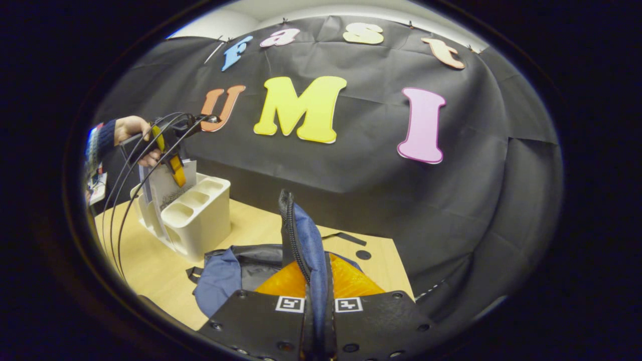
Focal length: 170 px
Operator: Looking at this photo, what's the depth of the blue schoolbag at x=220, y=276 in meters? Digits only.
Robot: 0.279
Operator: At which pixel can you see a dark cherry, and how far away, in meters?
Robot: not in view
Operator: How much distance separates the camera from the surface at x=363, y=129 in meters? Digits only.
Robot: 0.485
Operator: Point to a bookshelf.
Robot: x=200, y=220
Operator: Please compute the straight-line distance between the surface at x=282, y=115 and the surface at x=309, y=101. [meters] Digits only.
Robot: 0.120
